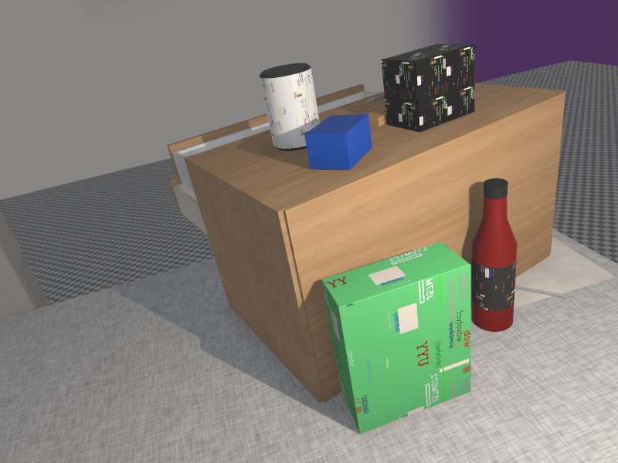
| nearer the camera, the spot at pixel [439, 178] or the hex key @ [540, 292] | the spot at pixel [439, 178] |
| viewer distance to the block @ [377, 119] | 27.8 in |
| further back: the box @ [401, 333] or the spot at pixel [387, 77] | the spot at pixel [387, 77] |
| the can @ [290, 104] camera depth | 25.2 in |
